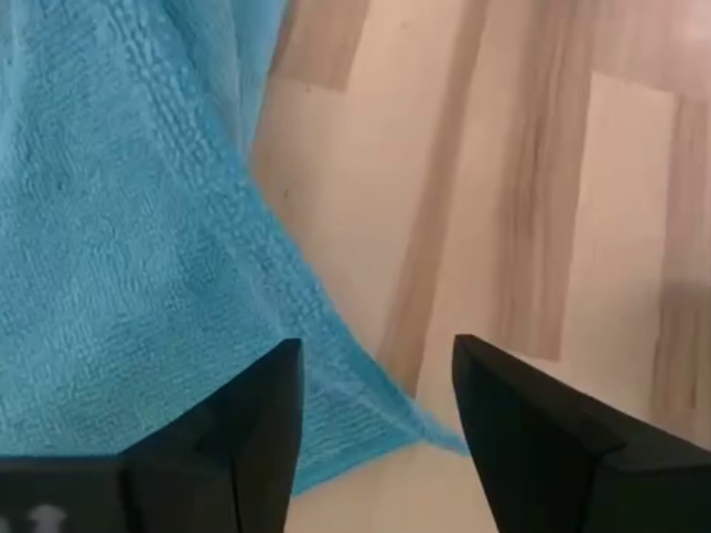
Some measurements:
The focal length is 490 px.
distance from camera to the spot at (x=90, y=131)? Reply in plain English. Answer: About 14.3 cm.
Quick one: the spot at (x=462, y=110) or the spot at (x=86, y=253), which is farther out from the camera? Reply in plain English. Answer: The spot at (x=462, y=110) lies farther out.
If you measured straight from the spot at (x=86, y=253) to the spot at (x=491, y=460) with a ruler, what would you get? Reply in plain English. Answer: Approximately 12.2 cm.
Does the spot at (x=315, y=31) lie beyond 40 cm of the camera? (yes/no) Answer: no
From where this photo was taken, how far away is the spot at (x=358, y=213)? Reply in plain English. Answer: The depth is 16.2 cm.
I want to know how far the spot at (x=548, y=96) is from the camera. Reply in plain English. Answer: Somewhere near 18.6 cm.
Not the pixel distance, the real one: how far is the spot at (x=462, y=110) from the spot at (x=548, y=96)? Reply in plain English. Answer: That's roughly 3.5 cm.
What depth would a depth sensor at the camera report for the spot at (x=491, y=460)? Reply in plain English. Answer: It's 8.7 cm away.
